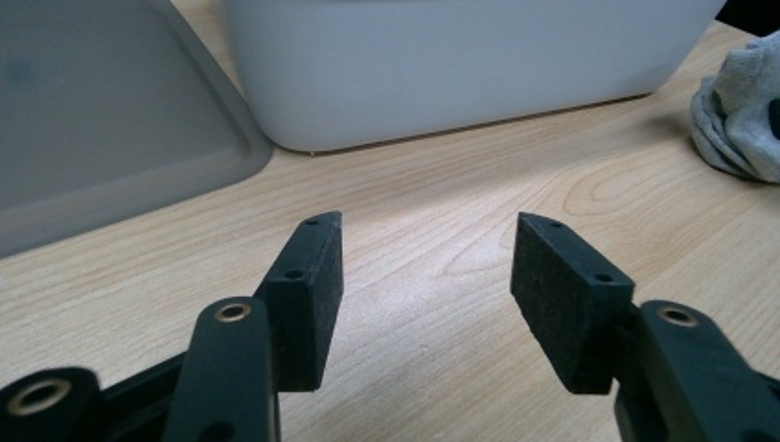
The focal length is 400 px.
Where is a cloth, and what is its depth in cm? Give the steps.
Location: (742, 111)
Edges: (734, 50), (734, 175)
Size in pixels = 175 − 50 = 125 px
Actual size ≈ 7.0 cm
Depth = focal length × actual size ÷ size in pixels = 400 × 7.0 ÷ 125 = 22.4 cm
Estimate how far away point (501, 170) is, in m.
0.211
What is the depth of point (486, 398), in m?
0.129
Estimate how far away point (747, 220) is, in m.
0.207
